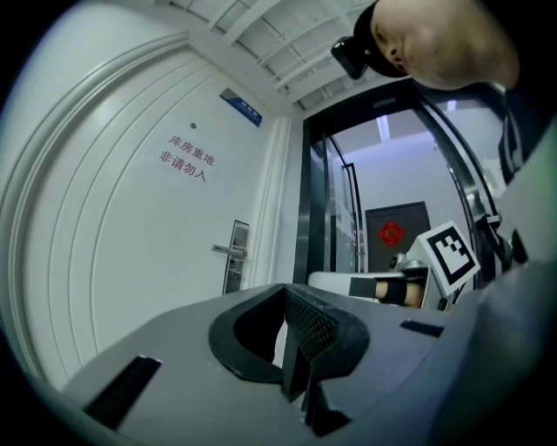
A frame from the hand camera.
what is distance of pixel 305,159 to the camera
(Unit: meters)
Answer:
0.967 m
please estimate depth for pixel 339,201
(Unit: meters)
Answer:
0.952 m
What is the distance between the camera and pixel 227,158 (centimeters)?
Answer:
52.3 cm
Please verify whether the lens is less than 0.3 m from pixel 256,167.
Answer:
nope
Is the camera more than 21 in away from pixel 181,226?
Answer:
nope
